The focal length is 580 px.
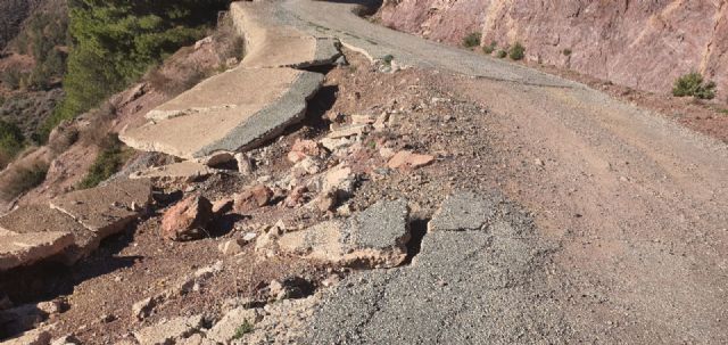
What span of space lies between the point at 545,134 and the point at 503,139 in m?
0.83

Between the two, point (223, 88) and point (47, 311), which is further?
point (223, 88)

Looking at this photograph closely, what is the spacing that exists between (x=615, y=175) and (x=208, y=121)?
669 centimetres

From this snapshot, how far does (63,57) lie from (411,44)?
59.7m

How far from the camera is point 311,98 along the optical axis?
11.1 metres

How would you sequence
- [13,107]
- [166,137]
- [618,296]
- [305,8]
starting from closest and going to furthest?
[618,296] < [166,137] < [305,8] < [13,107]

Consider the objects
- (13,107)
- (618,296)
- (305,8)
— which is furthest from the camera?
(13,107)

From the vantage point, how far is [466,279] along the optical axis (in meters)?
5.27

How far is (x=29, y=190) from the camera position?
1562 centimetres

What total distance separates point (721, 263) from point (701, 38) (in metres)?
7.92

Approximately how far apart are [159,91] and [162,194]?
344 inches

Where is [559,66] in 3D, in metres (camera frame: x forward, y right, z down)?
(14.32, 4.82, -2.61)

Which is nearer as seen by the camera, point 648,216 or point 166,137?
point 648,216

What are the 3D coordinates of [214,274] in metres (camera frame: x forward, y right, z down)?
(6.00, -1.55, 1.06)

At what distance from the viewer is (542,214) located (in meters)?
6.50

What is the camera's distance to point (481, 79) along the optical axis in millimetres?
11836

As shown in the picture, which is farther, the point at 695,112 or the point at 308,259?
the point at 695,112

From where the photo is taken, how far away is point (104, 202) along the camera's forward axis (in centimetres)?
817

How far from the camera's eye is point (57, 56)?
62062mm

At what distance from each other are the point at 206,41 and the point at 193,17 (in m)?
3.35

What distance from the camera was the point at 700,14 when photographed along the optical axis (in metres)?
12.1

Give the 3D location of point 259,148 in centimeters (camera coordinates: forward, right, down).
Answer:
(941, -169, -39)

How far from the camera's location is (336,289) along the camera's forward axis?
5.19 meters
